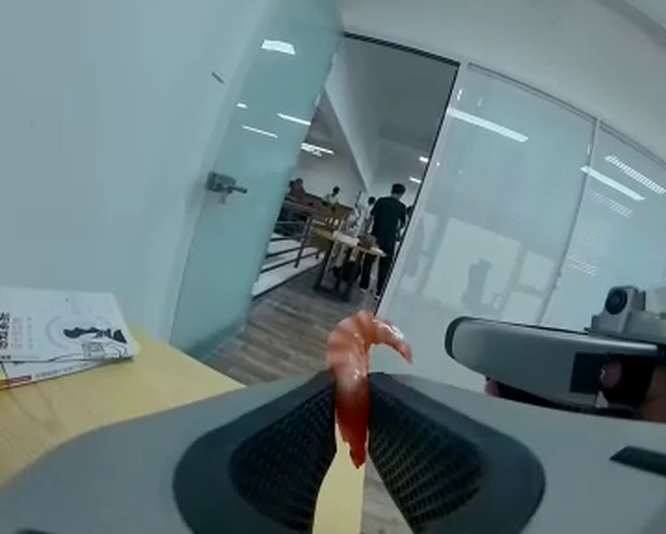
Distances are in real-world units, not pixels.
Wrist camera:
Distance (the point at x=382, y=112, the point at x=369, y=136) - 0.42 m
the point at x=369, y=136 observed depth - 3.07 m
measured depth of the point at x=549, y=203 - 1.57 m
depth to the point at x=358, y=218 - 3.53 m
farthest of the point at x=250, y=201 and the point at x=382, y=112 - the point at x=382, y=112
d(the point at x=250, y=201, the point at x=555, y=49) - 2.43 m
